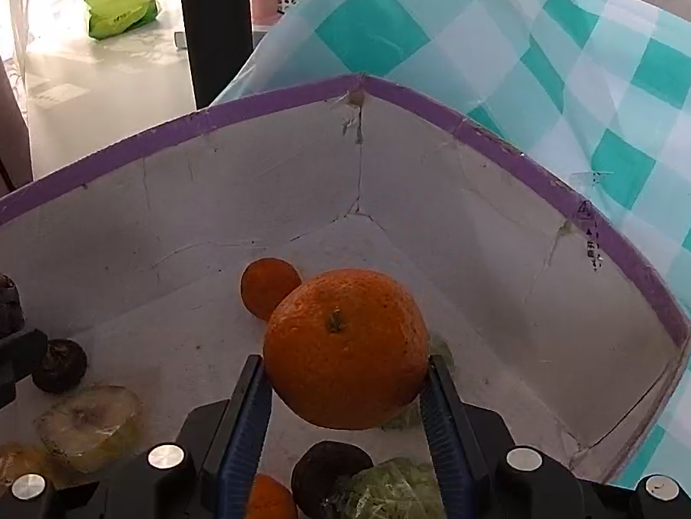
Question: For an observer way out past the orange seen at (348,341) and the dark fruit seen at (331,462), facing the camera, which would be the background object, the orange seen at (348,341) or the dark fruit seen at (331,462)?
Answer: the orange

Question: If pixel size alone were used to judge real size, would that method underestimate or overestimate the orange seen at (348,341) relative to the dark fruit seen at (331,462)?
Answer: overestimate

